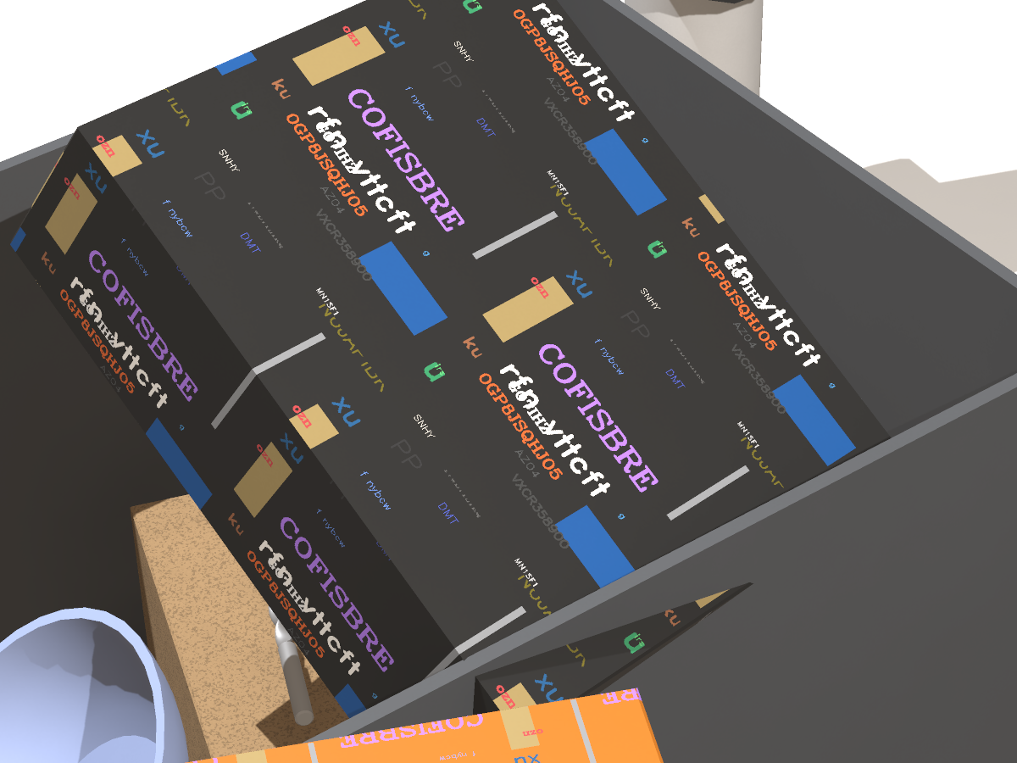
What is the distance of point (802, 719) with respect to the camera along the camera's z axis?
854mm

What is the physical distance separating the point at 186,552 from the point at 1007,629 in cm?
25.6

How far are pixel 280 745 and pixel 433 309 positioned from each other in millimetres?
167

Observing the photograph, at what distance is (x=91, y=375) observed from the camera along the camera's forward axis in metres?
0.99

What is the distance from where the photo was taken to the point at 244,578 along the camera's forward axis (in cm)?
96.2

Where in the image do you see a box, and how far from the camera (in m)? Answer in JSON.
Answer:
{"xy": [435, 337], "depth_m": 0.800}

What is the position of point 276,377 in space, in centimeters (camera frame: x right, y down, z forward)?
(-5.7, -0.1, 77.3)

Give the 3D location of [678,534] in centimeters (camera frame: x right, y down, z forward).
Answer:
(4.4, 3.9, 80.3)

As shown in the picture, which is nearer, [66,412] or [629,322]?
[629,322]

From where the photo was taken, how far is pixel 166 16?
55.01 inches

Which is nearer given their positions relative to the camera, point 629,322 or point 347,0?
point 629,322

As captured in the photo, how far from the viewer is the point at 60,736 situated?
857 mm

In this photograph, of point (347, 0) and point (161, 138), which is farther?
point (347, 0)

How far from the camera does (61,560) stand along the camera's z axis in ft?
3.35

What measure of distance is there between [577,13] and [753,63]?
182 millimetres

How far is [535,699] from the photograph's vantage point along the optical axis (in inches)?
29.94

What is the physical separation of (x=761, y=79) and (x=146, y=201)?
0.61m

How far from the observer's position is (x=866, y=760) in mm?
886
